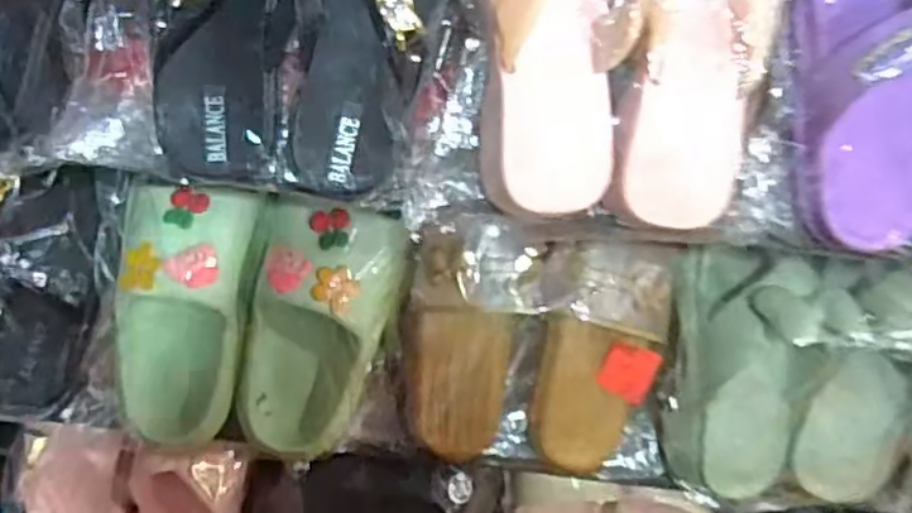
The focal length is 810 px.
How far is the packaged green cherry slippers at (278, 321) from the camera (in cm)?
58.2
